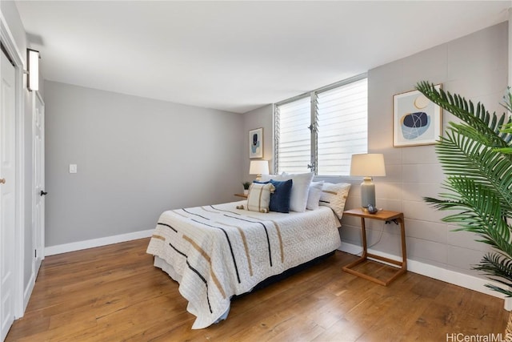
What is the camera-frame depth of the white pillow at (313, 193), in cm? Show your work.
Opposite edges: (316, 181), (312, 210)
Physical span parallel to the image plane ≈ 36.5 cm
Span in the image = √((316 − 312)² + (210 − 181)²) = 29 px
Focal length ≈ 230 px
Distance from the camera = focal length × physical span ÷ span in the image = 230 × 36.5 ÷ 29 = 289.5 cm
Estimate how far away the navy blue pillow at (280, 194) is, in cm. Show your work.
Opposite edges: (281, 180), (281, 212)
Physical span parallel to the image plane ≈ 37.9 cm
Span in the image = 212 − 180 = 32 px
Distance from the camera = focal length × physical span ÷ span in the image = 230 × 37.9 ÷ 32 = 272.4 cm
